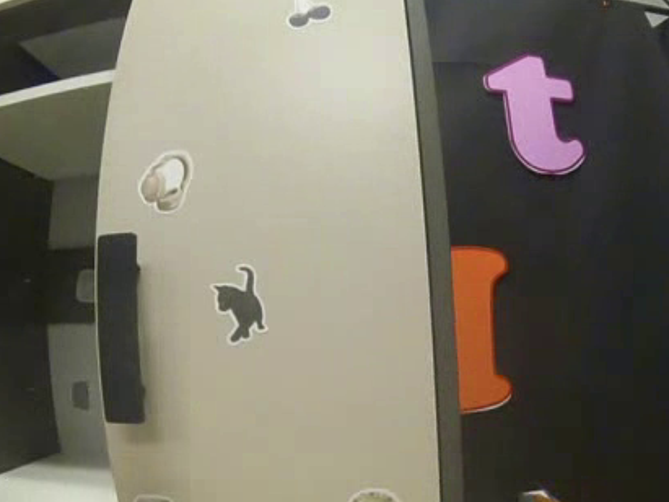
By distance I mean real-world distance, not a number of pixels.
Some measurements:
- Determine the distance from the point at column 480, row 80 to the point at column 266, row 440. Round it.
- 35 inches
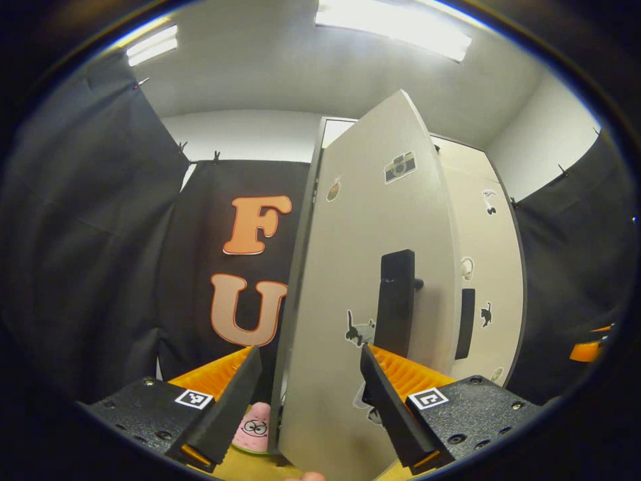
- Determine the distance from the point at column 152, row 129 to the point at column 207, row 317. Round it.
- 36 inches
